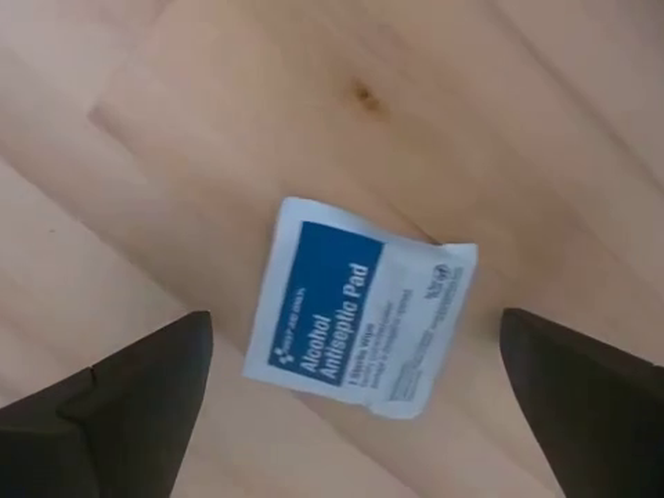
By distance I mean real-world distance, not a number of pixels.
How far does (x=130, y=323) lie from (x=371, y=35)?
91 millimetres

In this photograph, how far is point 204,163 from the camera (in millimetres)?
104

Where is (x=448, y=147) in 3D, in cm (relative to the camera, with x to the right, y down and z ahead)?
(2.7, -2.4, 10.6)

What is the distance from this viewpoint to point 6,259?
0.109 meters

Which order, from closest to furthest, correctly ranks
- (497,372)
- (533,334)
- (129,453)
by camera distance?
(129,453), (533,334), (497,372)

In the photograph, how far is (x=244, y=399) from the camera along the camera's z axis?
4.81 inches

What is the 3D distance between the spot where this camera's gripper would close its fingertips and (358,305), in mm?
6

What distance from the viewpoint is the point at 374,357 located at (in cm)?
11.5

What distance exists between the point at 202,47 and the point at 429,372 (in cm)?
9.7

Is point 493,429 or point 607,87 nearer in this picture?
point 607,87

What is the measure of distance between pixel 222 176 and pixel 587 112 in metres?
0.085

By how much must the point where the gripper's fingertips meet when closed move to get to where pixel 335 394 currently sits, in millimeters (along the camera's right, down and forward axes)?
(-7, 20, 10)

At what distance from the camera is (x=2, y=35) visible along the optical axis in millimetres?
96

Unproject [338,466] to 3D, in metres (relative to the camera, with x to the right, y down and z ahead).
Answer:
(0.002, 0.063, 0.129)

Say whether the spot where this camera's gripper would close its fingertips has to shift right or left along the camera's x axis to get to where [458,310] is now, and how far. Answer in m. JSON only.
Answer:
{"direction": "right", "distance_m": 0.025}

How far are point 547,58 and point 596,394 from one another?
0.072m

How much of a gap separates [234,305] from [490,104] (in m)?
0.078

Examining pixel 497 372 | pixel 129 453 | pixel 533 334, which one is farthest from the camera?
pixel 497 372

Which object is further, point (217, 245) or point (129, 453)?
point (217, 245)

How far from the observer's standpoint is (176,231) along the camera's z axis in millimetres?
108

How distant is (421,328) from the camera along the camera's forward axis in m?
0.113

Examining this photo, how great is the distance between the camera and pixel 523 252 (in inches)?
4.36

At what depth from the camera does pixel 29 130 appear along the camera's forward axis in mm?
101

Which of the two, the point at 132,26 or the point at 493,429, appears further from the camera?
the point at 493,429

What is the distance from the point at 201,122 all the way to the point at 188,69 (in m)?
0.012

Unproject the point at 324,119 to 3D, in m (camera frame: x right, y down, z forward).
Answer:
(-0.002, -0.030, 0.104)

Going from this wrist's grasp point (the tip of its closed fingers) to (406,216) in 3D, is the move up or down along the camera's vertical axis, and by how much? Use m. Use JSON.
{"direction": "up", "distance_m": 0.027}
